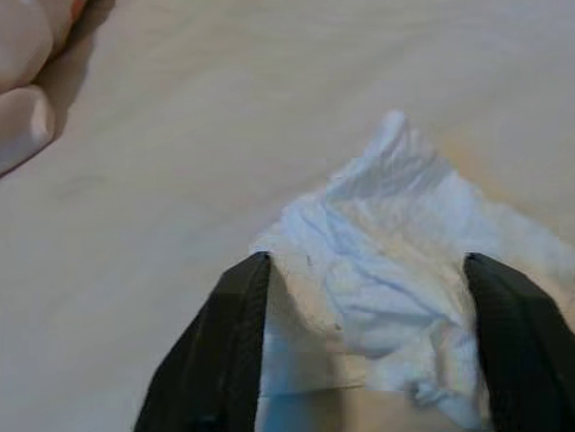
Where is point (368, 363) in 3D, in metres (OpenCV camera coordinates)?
(0.017, 0.032, 0.105)

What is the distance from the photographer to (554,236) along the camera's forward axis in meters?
0.119

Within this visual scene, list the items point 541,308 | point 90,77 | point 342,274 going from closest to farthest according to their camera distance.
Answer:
point 541,308
point 342,274
point 90,77

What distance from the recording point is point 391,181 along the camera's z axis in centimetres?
11.4

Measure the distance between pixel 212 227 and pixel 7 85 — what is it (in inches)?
6.81

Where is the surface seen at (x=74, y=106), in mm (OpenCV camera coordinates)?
(-111, -57, 264)

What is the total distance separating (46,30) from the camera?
11.12 inches

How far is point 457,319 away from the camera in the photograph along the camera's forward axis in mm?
91

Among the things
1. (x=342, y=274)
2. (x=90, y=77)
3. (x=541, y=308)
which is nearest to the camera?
(x=541, y=308)

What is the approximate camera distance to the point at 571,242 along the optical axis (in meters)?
0.121

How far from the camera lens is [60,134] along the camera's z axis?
252 mm

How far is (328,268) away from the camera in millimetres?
107

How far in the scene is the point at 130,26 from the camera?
0.986ft

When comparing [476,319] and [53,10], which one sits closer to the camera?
[476,319]

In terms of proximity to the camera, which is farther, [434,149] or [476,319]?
[434,149]

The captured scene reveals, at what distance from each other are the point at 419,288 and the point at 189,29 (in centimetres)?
22.5

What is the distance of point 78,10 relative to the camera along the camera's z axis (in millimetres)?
325

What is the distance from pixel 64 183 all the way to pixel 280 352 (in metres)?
0.157

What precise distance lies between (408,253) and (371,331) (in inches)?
0.73

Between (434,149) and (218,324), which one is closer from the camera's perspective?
(218,324)

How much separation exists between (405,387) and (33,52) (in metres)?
0.263

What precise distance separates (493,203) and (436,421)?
5.8 cm

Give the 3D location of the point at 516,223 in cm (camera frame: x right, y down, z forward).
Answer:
(5.7, 0.2, 11.7)
